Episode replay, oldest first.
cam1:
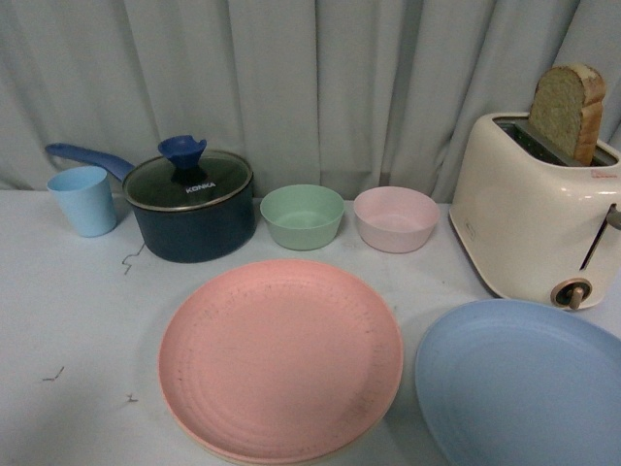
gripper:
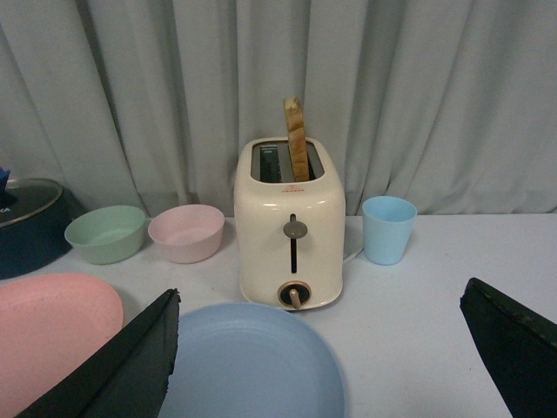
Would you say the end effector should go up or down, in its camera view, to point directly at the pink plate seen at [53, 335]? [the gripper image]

It's down.

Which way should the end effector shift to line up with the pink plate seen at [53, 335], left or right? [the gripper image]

Left.

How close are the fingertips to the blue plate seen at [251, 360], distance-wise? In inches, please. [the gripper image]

Estimated at 12.0 inches.

